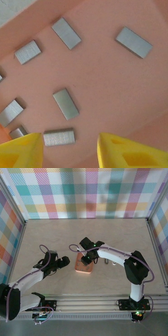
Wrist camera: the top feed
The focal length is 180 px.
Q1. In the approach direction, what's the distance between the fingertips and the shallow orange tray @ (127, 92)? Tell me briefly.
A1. Around 6.1 cm to go.

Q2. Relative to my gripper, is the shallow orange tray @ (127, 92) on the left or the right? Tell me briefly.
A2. Pretty sure it's right.

